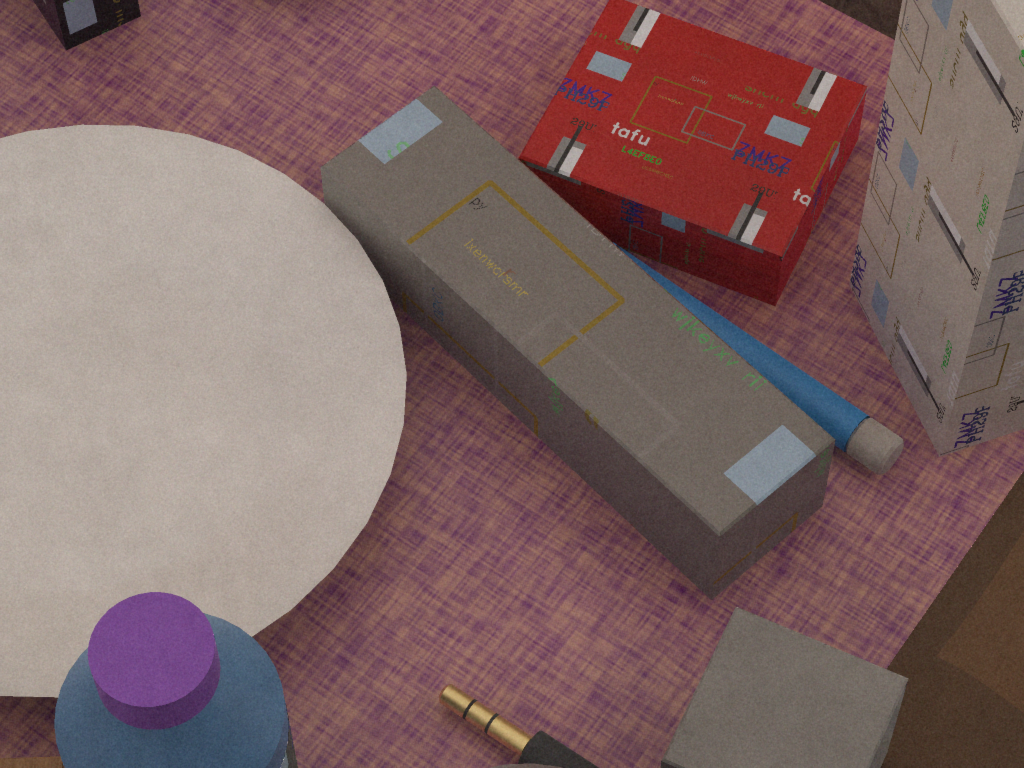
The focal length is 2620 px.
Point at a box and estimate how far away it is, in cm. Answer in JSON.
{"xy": [696, 147], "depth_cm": 80.8}
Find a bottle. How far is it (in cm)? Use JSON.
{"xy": [172, 693], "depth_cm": 61.3}
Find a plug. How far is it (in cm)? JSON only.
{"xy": [511, 733], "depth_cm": 72.8}
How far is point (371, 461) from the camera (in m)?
0.760
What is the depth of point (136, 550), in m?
0.764
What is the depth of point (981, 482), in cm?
77.9
